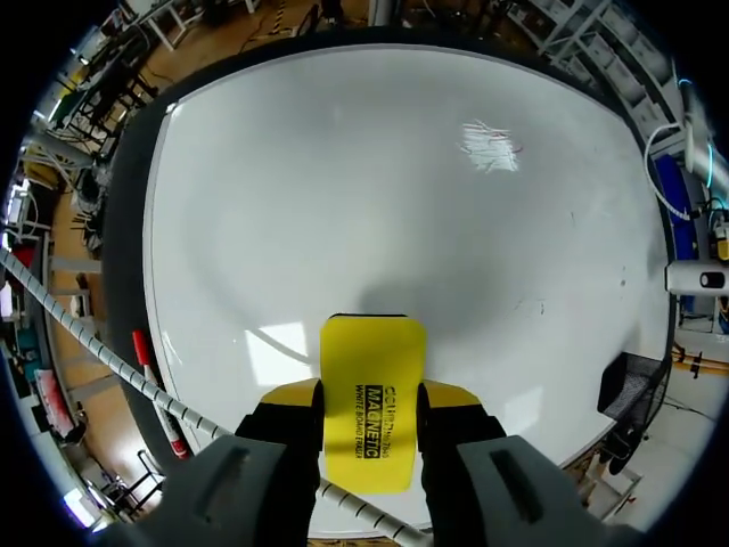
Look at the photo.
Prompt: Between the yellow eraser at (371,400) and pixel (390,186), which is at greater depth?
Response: Pixel (390,186).

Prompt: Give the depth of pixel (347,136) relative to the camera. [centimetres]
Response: 17.5 cm.

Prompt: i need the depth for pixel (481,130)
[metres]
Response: 0.180 m.

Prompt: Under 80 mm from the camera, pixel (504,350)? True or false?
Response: False.

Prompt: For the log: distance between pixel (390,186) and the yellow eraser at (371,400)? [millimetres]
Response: 148 mm.

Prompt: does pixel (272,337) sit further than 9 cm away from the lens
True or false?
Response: True.

